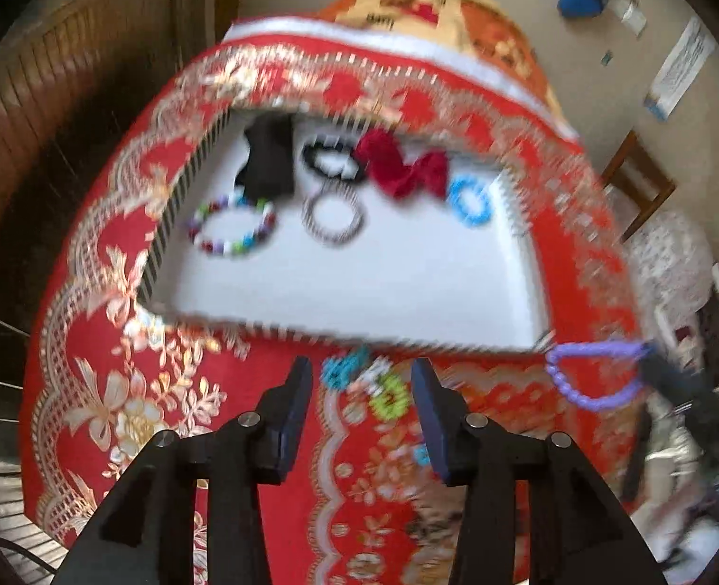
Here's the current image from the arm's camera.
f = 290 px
Am I right that the surface at <391, 295> is closer to the camera than the surface at <479, 255>, or not? Write 1 for yes and 0 for no. Answer: 1
i need the depth for the surface at <223, 159>
No need to be exact. Answer: Maybe 0.25 m.
Where along the depth axis is the surface at <523, 375>, counting from the camera? No need to be exact. Answer: Its depth is about 0.24 m.
More than 0.7 m between the camera and the surface at <296, 123>? Write 1 for yes and 0 for no. Answer: 0
From where the camera stands, is the surface at <228, 142> or the surface at <204, 148> closer? Answer: The surface at <204, 148>, I think.
what's the real distance the surface at <391, 295> to the surface at <228, 142>
No need to be exact. Answer: Just about 0.23 m.
